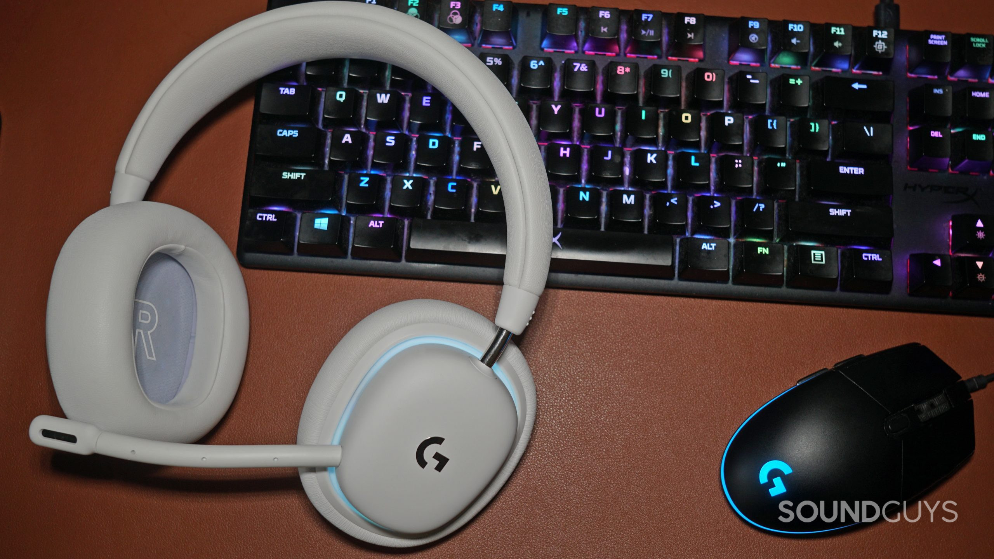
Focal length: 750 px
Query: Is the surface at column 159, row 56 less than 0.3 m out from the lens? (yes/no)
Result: No
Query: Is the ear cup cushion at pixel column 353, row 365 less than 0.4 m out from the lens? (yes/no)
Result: Yes
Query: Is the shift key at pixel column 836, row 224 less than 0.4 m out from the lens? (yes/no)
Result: Yes
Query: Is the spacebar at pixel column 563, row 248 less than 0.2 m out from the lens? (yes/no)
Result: No
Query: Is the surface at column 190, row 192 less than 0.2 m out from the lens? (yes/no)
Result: No
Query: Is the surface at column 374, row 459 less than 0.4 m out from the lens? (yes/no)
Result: Yes
